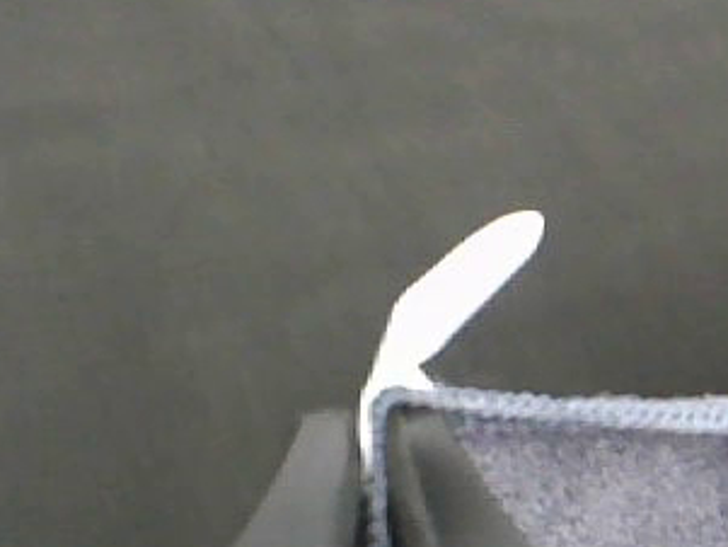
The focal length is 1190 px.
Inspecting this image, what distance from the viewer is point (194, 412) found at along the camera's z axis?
0.563 metres

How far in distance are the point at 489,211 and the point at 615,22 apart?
20.2 cm

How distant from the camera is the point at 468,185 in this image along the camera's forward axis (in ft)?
2.207

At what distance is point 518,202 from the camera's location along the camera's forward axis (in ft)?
2.195

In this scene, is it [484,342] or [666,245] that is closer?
[484,342]

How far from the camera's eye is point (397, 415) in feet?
0.380

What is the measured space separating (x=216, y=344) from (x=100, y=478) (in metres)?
0.087

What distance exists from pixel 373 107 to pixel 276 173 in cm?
8.1

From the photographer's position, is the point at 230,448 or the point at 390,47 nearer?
the point at 230,448

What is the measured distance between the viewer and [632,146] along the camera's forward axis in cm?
70.8

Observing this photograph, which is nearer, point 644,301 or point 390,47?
point 644,301

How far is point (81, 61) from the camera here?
699mm

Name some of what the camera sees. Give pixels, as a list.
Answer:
- white tag (460, 289)

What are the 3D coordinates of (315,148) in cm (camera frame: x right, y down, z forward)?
(-2.8, -7.1, 67.8)

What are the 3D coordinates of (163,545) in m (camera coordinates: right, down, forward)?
(-0.086, 0.115, 0.521)

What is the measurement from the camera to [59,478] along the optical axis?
1.752ft

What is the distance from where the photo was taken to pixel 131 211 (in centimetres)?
63.3

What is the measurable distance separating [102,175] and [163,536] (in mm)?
213
